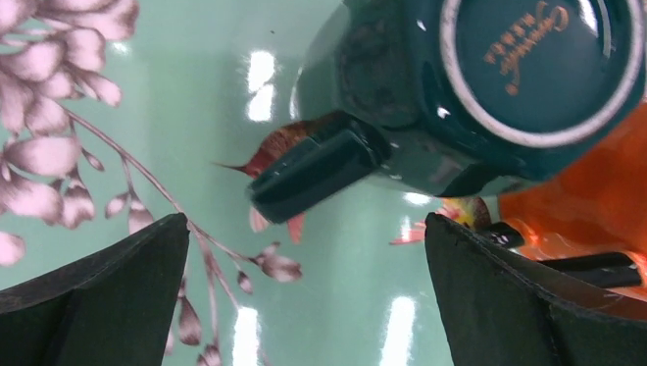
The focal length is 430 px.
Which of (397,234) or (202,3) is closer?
(202,3)

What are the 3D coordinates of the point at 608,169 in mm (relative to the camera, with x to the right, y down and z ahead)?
(102, -5, 155)

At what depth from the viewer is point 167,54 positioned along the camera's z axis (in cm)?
18.5

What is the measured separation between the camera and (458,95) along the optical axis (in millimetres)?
91

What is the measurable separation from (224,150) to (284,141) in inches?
1.08

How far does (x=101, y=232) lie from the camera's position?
18.8 cm

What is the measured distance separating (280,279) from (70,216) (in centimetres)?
9.9

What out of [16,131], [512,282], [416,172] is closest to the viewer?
[512,282]

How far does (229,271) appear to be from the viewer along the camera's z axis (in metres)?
0.198

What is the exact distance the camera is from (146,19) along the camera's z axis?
0.597ft

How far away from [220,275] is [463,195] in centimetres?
12.3

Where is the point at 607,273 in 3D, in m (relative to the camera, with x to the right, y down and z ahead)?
(0.096, 0.031, 0.147)

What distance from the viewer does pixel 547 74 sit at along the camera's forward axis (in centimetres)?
9.4

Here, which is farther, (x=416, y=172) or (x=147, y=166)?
(x=147, y=166)

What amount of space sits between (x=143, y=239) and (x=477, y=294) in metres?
0.087

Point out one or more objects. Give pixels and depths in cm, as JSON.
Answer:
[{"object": "green floral tray", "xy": [181, 21], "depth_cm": 18.4}, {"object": "orange mug", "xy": [632, 198], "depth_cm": 14.5}, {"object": "dark teal mug", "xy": [514, 50], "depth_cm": 9.3}]

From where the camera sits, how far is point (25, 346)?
2.50 inches

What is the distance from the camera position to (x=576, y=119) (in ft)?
0.312
